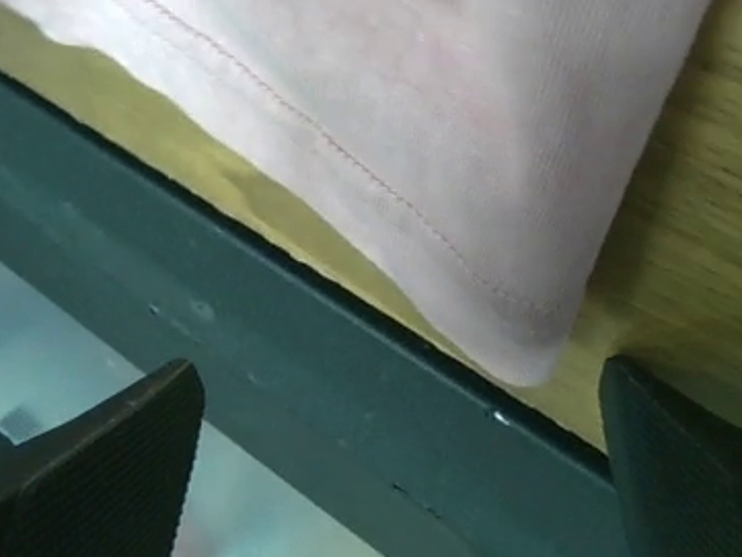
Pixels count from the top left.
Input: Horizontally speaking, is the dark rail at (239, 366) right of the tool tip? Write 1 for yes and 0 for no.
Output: 0
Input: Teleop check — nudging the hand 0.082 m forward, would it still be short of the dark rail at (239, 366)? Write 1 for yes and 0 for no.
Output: 0
